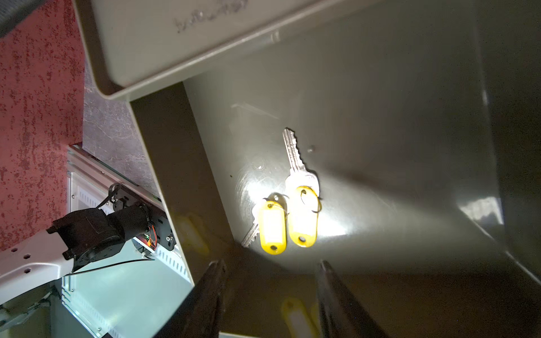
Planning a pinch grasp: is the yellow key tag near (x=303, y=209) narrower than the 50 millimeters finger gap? yes
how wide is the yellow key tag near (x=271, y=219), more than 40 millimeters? no
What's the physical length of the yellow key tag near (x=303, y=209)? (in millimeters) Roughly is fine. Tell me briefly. Roughly 48 millimeters at its longest.
